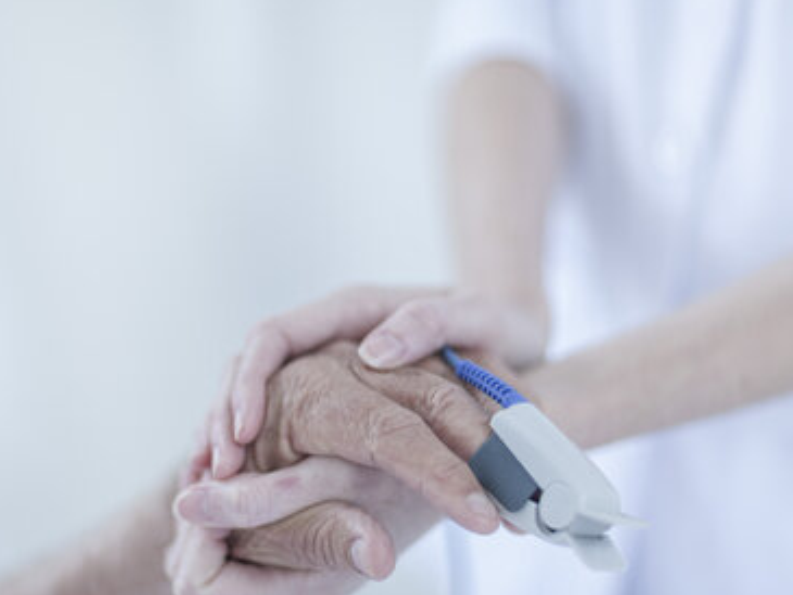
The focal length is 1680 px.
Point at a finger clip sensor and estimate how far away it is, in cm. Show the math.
Location: (544, 476)
Opposite edges: (444, 350), (620, 570)
Size in the image = √((620 − 444)² + (570 − 350)²) = 282 px
Physical size ≈ 9.3 cm
Distance = focal length × physical size ÷ size in the image = 1680 × 9.3 ÷ 282 = 55.4 cm
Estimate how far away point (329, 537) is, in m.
0.614
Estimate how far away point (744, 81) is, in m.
0.791
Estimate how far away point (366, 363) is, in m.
0.662
